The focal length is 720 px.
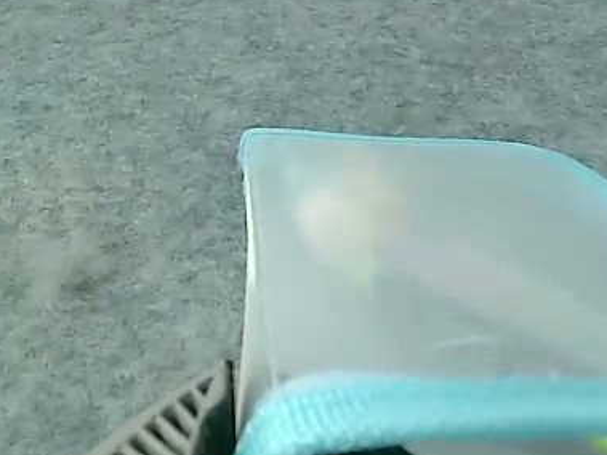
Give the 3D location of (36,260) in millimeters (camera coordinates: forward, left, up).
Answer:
(248, 91, -11)

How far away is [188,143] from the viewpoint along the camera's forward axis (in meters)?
0.279

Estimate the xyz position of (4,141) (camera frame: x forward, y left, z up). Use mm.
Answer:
(282, 115, 33)

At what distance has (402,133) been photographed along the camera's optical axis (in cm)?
27.9

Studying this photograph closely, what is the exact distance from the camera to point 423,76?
0.298 meters

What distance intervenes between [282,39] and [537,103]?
0.109 metres

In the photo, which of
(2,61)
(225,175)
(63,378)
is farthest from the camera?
(2,61)

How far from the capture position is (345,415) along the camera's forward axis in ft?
0.331

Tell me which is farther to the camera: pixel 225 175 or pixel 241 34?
pixel 241 34

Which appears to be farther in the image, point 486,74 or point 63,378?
point 486,74

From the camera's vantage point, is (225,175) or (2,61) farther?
(2,61)

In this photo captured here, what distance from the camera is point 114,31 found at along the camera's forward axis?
12.63 inches

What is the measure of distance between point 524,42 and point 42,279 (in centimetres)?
21.4

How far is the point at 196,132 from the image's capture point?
11.11 inches

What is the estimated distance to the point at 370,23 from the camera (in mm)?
320

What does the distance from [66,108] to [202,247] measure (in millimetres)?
91

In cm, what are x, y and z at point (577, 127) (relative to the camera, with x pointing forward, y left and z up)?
(27.7, -10.5, 3.8)

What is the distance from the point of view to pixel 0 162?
0.276m

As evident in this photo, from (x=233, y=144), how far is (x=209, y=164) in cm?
1.3

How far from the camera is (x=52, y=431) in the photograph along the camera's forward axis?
0.695ft

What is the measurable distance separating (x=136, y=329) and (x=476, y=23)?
0.643 ft

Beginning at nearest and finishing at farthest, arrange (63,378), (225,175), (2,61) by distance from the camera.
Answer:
(63,378) → (225,175) → (2,61)

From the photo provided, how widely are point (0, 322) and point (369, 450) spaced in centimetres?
17.0
